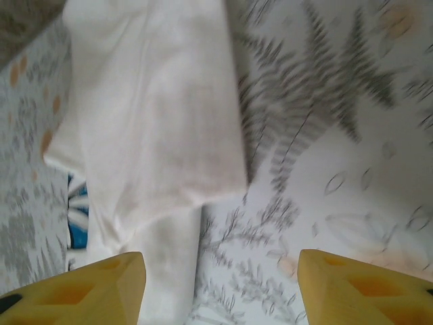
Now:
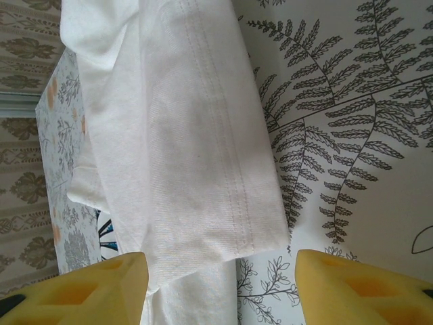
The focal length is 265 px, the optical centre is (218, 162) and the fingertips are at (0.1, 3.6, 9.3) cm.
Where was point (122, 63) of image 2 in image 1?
[121, 48]
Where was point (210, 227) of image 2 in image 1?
[187, 179]
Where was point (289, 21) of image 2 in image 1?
[264, 38]
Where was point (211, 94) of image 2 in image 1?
[204, 77]
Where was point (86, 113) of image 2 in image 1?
[74, 87]
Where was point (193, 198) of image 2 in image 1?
[177, 155]
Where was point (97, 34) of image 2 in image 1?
[100, 20]
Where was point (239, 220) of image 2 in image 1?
[211, 174]
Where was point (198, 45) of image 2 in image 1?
[199, 41]
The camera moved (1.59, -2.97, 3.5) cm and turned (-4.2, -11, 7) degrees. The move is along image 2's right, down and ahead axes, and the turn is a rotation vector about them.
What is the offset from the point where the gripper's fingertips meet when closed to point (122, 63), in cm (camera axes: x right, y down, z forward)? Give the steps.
In image 1: (121, 48)
Lens distortion: small
Corrected for the turn = (121, 48) rotated by (4.2, 11, -7) degrees = (160, 41)
Disparity in x = 160 - 122 = 38 px
Pixels from centre = 160 - 218 = -58 px
Depth = (focal length * move right - pixels from centre * move ahead) / disparity = (265 * 1.59 - (-58) * 3.5) / 38 = (421.35 - (-203)) / 38 = 624.35 / 38 = 16.4 cm
Right of the camera = (x - centre x) * depth / focal length = (122 - 218) * 16.4 / 265 = -5.9 cm
Down from the camera = (y - centre y) * depth / focal length = (63 - 162) * 16.4 / 265 = -6.1 cm
Offset = (right, down, depth) - fingertips = (-5.9, -6.1, 16.4) - (0.1, 3.6, 9.3) = (-6.0, -9.7, 7.1) cm
Would the fingertips close on that exact spot? no
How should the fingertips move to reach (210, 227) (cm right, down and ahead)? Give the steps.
In image 1: (187, 179)
Lens distortion: small
Corrected for the turn = (187, 179) rotated by (4.2, 11, -7) degrees = (239, 160)
Disparity in y = 160 - 227 = -67 px
Pixels from centre = 160 - 162 = -2 px
Depth = (focal length * move down - pixels from centre * move ahead) / disparity = (265 * (-2.97) - (-2) * 3.5) / (-67) = (-787.05 - (-7)) / (-67) = -780.05 / (-67) = 11.6 cm
Right of the camera = (x - centre x) * depth / focal length = (210 - 218) * 11.6 / 265 = -0.4 cm
Down from the camera = (y - centre y) * depth / focal length = (227 - 162) * 11.6 / 265 = 2.8 cm
Offset = (right, down, depth) - fingertips = (-0.4, 2.8, 11.6) - (0.1, 3.6, 9.3) = (-0.5, -0.8, 2.3) cm
Would the fingertips close on that exact spot? no
